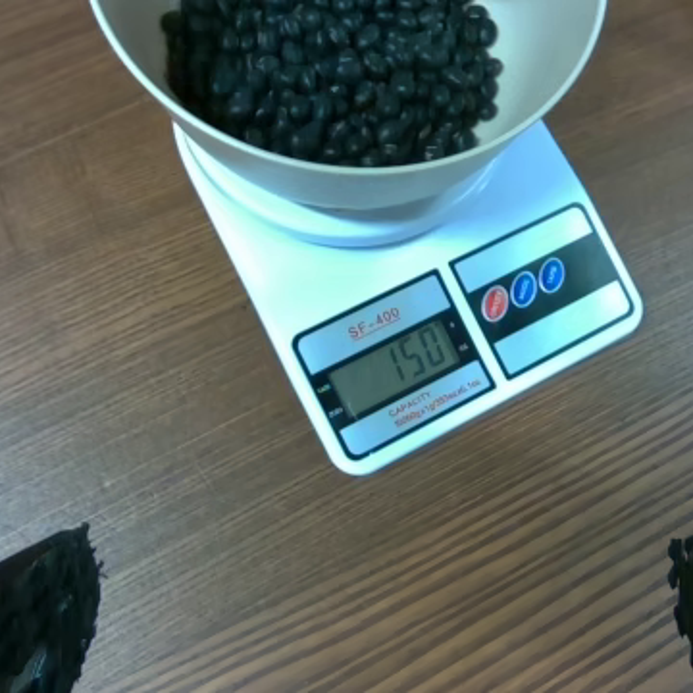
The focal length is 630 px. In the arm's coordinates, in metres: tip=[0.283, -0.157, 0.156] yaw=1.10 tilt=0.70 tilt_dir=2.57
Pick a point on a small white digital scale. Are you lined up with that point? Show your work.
Small white digital scale: pixel (420, 326)
Spot straight below the gripper: (364, 524)
Gap right in the picture ≈ 0.020 m
Gap up in the picture ≈ 0.080 m
Picture right, in the arm's axes = (cos(yaw), sin(yaw)) = (cos(1.10), sin(1.10)) = (0.454, 0.891)
Picture up, in the arm's axes = (-sin(yaw), cos(yaw)) = (-0.891, 0.454)
Move = gap right · picture right + gap up · picture up = 0.020 · (0.454, 0.891) + 0.080 · (-0.891, 0.454) = (-0.062, 0.054) m
Goal = tip + move = (0.283, -0.157) + (-0.062, 0.054) = (0.221, -0.103) m
Length of the move = √((-0.062)² + 0.054²) = 0.082 m
Lined up (within 0.02 m)? 0.082 ≥ 0.02, so no
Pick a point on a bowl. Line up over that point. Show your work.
Bowl: pixel (547, 27)
Spot straight below the gripper: (364, 524)
Gap right in the picture ≈ 0.062 m
Gap up in the picture ≈ 0.183 m
Picture right, in the arm's axes = (cos(yaw), sin(yaw)) = (cos(1.10), sin(1.10)) = (0.454, 0.891)
Picture up, in the arm's axes = (-sin(yaw), cos(yaw)) = (-0.891, 0.454)
Move = gap right · picture right + gap up · picture up = 0.062 · (0.454, 0.891) + 0.183 · (-0.891, 0.454) = (-0.135, 0.138) m
Goal = tip + move = (0.283, -0.157) + (-0.135, 0.138) = (0.148, -0.019) m
Length of the move = √((-0.135)² + 0.138²) = 0.193 m
Lined up to begin with (within 0.02 m)? 0.193 ≥ 0.02, so no
